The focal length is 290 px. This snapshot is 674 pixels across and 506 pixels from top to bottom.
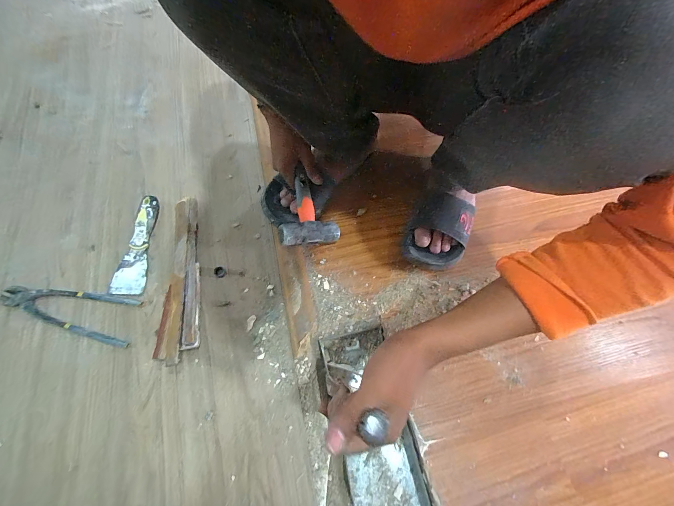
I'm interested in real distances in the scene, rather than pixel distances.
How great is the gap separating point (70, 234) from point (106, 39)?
606 millimetres

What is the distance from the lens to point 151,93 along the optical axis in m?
0.695

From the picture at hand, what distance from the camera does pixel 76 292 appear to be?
0.492 metres

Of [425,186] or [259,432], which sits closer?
[259,432]

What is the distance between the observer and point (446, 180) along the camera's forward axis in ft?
1.748

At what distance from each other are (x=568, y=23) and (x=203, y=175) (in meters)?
0.601

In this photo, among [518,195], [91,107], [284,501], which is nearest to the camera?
[284,501]

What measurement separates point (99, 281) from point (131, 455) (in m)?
0.284

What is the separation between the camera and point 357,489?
0.436 m

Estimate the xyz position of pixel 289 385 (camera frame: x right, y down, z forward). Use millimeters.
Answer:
(-74, 208, 455)

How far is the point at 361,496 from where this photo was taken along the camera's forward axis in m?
0.433

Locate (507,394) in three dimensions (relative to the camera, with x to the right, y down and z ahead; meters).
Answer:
(0.267, 0.221, 0.455)

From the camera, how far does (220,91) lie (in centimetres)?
71.6

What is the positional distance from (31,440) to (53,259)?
28.2 cm

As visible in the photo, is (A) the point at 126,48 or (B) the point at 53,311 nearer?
(B) the point at 53,311

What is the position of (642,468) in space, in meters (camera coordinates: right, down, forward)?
(0.441, 0.312, 0.419)

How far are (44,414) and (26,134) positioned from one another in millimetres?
588

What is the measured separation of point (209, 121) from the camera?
679mm

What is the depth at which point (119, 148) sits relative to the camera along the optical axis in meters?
0.632

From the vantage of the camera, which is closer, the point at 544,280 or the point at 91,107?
the point at 544,280

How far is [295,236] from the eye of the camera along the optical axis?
18.97 inches

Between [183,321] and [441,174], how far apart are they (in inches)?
20.20

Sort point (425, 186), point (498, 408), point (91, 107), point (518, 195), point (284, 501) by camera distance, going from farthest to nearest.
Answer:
point (91, 107)
point (518, 195)
point (425, 186)
point (498, 408)
point (284, 501)
